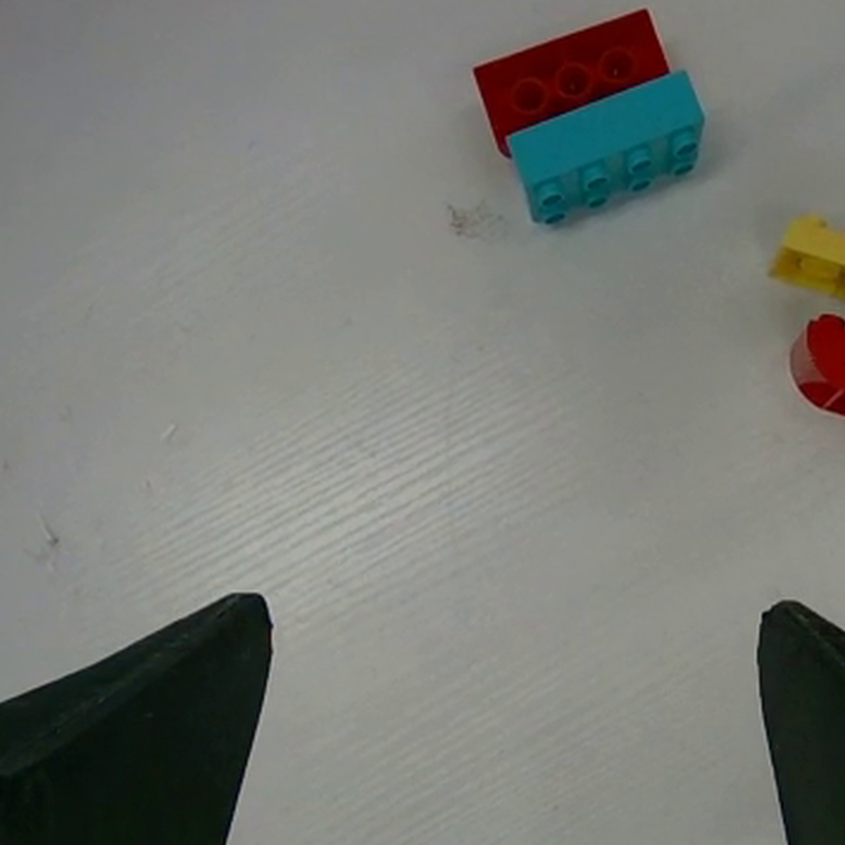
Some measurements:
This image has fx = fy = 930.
How much is the width of the cyan brick located at (605, 151), in inches? Leave out the unit.

1.2

What's the end-to-end length of the cyan brick located at (605, 151), in inches? Leave out the unit.

2.5

Tell me the distance from the camera to the cyan brick located at (605, 151). Answer in inches. Leave out the unit.

11.9

